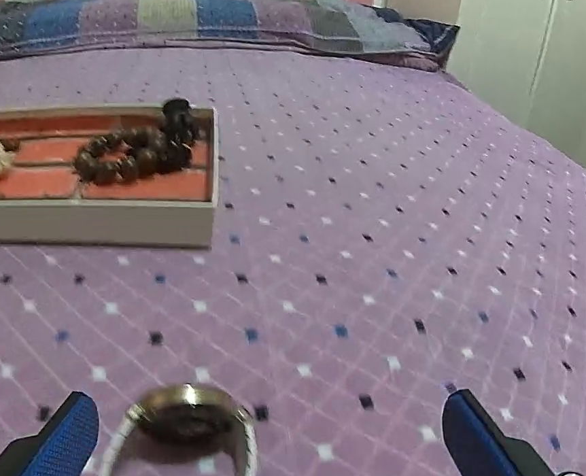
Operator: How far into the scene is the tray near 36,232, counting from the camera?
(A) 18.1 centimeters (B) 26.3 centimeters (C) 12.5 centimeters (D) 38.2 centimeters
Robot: (B) 26.3 centimeters
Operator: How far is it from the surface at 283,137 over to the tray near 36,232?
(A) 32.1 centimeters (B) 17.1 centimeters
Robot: (A) 32.1 centimeters
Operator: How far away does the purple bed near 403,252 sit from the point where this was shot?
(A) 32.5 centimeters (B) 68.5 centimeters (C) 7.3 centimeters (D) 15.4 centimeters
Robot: (A) 32.5 centimeters
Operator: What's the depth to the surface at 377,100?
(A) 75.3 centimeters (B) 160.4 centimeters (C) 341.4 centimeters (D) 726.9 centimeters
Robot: (A) 75.3 centimeters
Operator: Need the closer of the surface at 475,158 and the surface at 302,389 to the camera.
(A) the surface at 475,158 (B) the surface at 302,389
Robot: (B) the surface at 302,389
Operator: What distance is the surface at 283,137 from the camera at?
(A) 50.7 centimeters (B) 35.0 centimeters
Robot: (A) 50.7 centimeters
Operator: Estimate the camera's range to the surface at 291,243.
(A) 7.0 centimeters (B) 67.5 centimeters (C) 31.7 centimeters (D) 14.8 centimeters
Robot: (C) 31.7 centimeters
